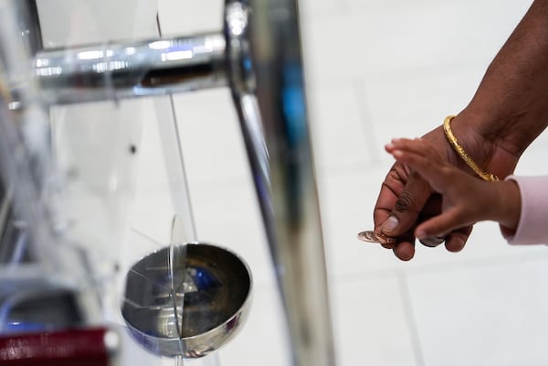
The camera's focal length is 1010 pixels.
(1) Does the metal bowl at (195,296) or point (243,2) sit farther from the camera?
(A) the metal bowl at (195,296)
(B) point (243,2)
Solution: (A) the metal bowl at (195,296)
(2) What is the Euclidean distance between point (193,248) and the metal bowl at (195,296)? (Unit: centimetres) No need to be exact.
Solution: 4cm.
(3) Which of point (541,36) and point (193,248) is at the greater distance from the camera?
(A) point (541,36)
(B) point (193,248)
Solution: (A) point (541,36)
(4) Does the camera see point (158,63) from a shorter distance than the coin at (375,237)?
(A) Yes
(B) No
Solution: (A) Yes
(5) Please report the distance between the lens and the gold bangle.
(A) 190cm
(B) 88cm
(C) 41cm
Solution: (B) 88cm
